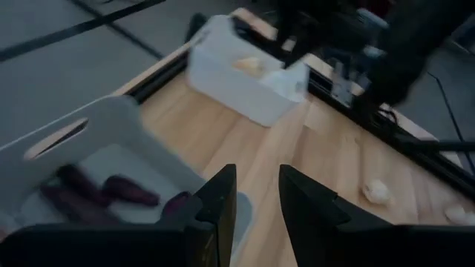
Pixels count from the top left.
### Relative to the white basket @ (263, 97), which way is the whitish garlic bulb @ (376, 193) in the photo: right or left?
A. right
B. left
A

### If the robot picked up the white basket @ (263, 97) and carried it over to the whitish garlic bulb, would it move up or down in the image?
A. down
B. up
A

